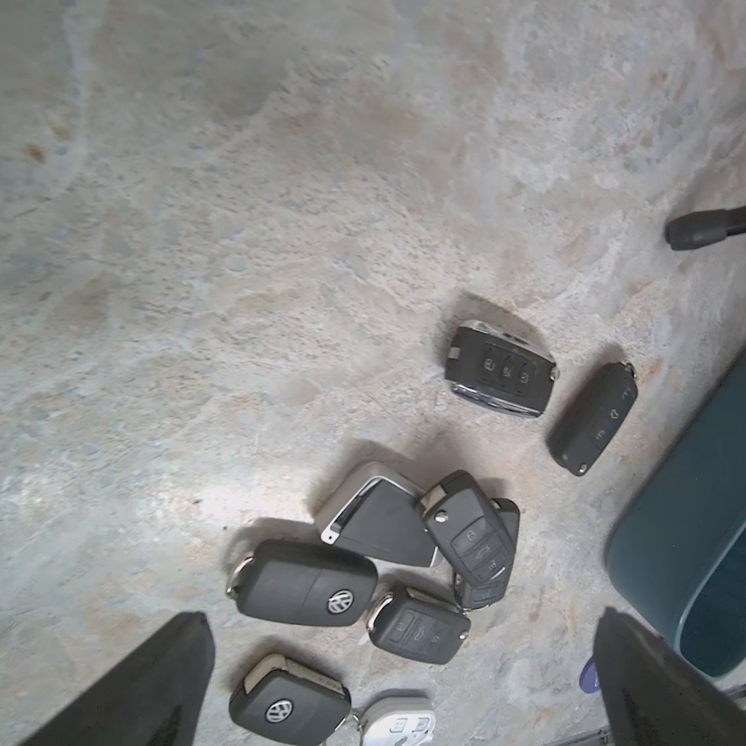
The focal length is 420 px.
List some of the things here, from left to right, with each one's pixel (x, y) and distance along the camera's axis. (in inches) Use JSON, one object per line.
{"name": "black car key fob", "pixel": [281, 699], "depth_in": 7.8}
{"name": "black car key fob", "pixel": [289, 582], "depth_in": 7.1}
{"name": "black car key fob", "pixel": [373, 513], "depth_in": 7.5}
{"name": "black car key fob", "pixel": [409, 623], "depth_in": 8.7}
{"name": "black car key fob", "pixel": [465, 526], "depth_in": 7.7}
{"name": "black car key fob", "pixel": [468, 597], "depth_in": 9.3}
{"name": "black car key fob", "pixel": [486, 365], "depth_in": 7.3}
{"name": "black car key fob", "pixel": [592, 421], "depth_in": 9.3}

